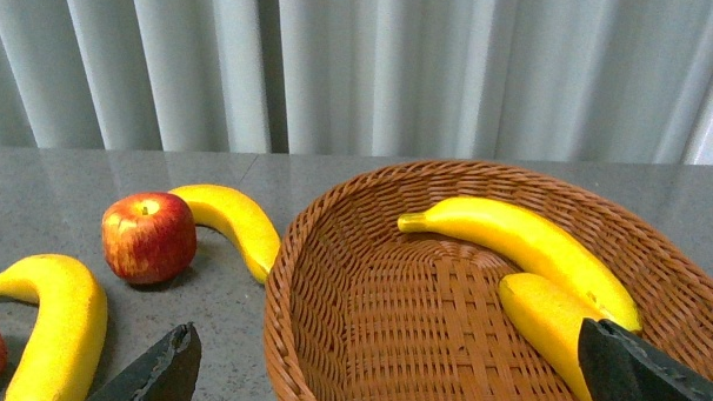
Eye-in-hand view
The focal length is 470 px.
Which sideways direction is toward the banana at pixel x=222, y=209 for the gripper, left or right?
Left
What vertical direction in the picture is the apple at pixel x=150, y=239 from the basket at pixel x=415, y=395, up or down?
Up
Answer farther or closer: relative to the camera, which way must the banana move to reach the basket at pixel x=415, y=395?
Closer
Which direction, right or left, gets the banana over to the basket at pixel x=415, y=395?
Right
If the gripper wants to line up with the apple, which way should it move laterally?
Left
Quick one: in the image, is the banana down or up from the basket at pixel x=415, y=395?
Up
